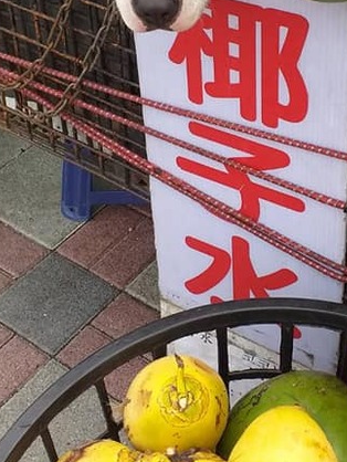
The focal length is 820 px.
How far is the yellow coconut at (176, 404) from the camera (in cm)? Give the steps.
Edge pixels: (123, 404), (229, 403)
Physical size: about 17.4 cm
Apparent size = sqrt((229 - 123)^2 + (404 - 403)^2) = 106 px
Depth = focal length * physical size / apparent size = 820 * 17.4 / 106 = 134.6 cm
